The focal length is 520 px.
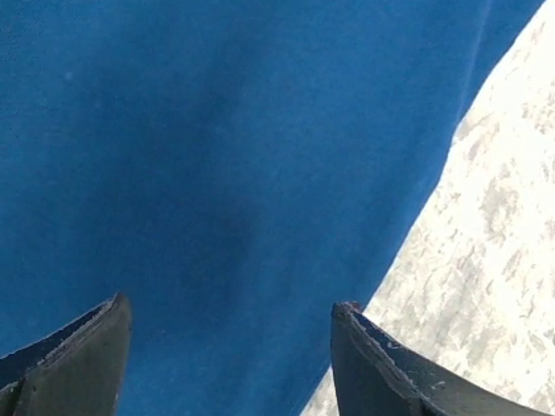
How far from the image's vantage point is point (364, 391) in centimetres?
10.6

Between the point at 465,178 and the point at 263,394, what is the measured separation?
13.3cm

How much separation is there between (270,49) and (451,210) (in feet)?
0.360

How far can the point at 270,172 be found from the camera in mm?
205

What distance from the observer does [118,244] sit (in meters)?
0.185

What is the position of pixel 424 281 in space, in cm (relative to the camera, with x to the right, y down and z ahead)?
(6.7, 3.4, 23.8)

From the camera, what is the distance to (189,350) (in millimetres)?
197

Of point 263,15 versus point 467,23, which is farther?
point 467,23

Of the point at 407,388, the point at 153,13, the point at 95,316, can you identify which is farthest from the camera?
the point at 153,13

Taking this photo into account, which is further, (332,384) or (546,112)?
(546,112)

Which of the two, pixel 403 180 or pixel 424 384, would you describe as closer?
pixel 424 384

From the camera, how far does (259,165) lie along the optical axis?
0.203 meters

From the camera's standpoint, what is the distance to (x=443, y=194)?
0.783ft

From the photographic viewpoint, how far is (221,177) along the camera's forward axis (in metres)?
0.198

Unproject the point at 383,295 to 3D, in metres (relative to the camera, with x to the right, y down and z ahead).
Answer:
(0.047, 0.039, 0.230)

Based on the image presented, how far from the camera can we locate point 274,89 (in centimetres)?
20.4

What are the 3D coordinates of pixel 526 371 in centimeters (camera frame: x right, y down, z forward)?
(12.9, 8.5, 26.7)

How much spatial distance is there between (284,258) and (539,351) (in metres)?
0.156

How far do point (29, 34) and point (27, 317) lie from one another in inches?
3.76

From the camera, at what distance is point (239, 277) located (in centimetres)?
20.3

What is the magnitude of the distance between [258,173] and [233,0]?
6.4 centimetres

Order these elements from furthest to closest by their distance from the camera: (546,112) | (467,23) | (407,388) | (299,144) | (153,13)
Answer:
(546,112), (467,23), (299,144), (153,13), (407,388)

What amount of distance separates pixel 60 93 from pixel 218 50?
5.9 centimetres
